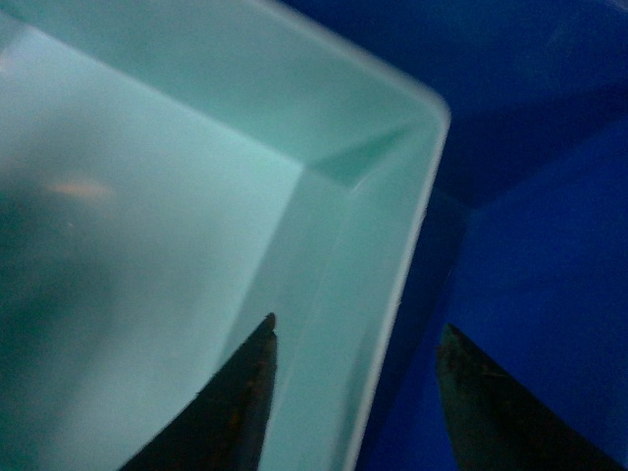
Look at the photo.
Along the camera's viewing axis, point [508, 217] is 24.4 cm out.
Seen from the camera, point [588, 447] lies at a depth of 6.4 cm.
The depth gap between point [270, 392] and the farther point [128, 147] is 15.5 cm.
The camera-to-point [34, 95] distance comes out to 22.6 cm.
